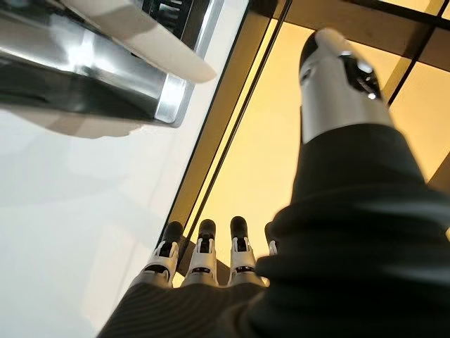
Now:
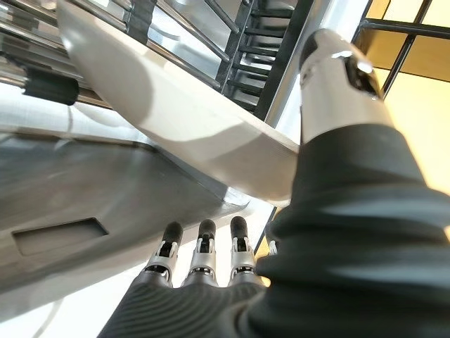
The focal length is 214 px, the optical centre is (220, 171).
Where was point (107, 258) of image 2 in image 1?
[52, 108]
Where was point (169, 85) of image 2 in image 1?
out of view
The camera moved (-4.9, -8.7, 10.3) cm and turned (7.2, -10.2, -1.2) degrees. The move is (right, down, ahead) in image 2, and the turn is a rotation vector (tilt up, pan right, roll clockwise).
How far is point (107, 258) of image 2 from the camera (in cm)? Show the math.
In image 1: (52, 108)
Lens distortion: small
Without the rotation = (52, 108) rotated by (-7.2, 10.2, 1.2) degrees = (111, 139)
Parallax in y = 139 - 258 = -119 px
Pixels from centre = 139 - 171 = -32 px
Depth = (focal length * move down - pixels from centre * move ahead) / parallax = (214 * (-8.7) - (-32) * 10.3) / (-119) = (-1861.8 - (-329.6)) / (-119) = -1532.2 / (-119) = 12.9 cm
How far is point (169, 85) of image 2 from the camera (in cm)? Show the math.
In image 1: out of view, so can't triangulate
Depth ≈ 9.2 cm
